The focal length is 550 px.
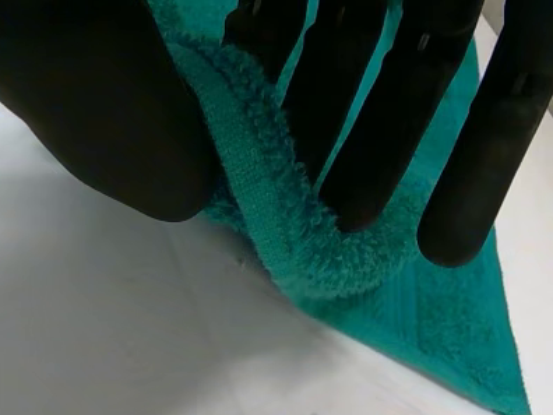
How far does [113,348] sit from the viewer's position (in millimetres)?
133

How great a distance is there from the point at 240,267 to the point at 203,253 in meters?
0.013

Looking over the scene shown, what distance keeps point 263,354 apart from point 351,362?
0.034 m

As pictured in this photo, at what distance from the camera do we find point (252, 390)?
14.7 cm

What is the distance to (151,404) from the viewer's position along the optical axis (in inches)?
5.17

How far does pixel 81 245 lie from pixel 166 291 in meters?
0.025

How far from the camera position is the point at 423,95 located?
13.1 cm

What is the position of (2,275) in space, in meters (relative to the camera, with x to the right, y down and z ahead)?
(-0.064, 0.016, 0.128)

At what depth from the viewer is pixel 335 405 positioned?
0.160m

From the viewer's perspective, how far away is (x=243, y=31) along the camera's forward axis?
0.138 metres

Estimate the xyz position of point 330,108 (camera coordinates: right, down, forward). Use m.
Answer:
(0.013, -0.024, 0.138)

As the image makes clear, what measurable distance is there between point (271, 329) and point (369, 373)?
39mm

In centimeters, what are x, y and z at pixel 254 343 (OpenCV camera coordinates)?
(-0.6, 3.9, 15.4)

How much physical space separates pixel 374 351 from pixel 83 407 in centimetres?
9.6

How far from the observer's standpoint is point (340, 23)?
0.134 metres

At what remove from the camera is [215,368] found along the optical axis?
144mm

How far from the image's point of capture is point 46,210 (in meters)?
0.140

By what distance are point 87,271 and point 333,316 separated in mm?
78
